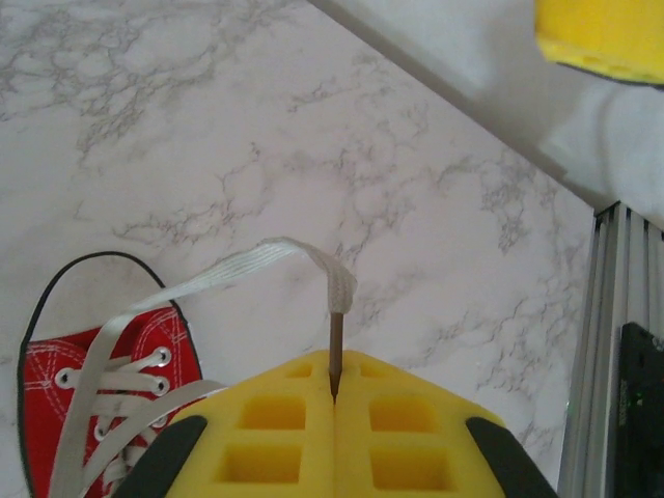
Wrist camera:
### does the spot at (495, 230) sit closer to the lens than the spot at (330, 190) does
No.

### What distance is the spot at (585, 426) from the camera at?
Approx. 34.2 centimetres.

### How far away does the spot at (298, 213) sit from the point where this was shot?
Approx. 34.7 centimetres.

